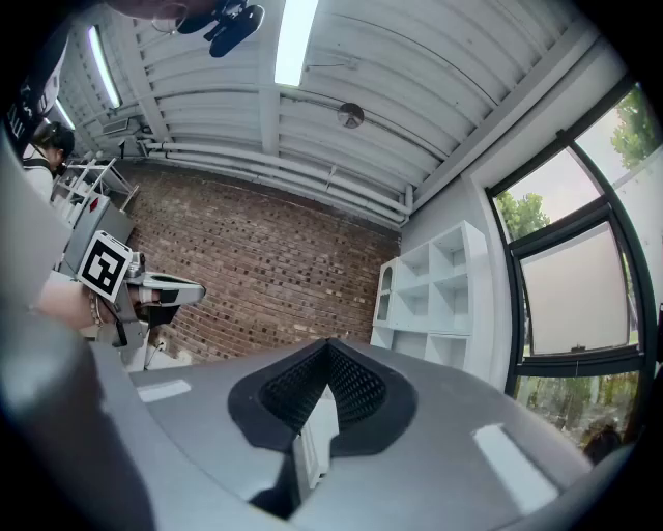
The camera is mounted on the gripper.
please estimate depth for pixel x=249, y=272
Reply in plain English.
Pixel x=249, y=272 sits 144 centimetres from the camera.
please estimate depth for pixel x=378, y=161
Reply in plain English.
Pixel x=378, y=161 sits 154 centimetres from the camera.
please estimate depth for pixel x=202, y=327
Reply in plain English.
Pixel x=202, y=327 sits 118 centimetres from the camera.
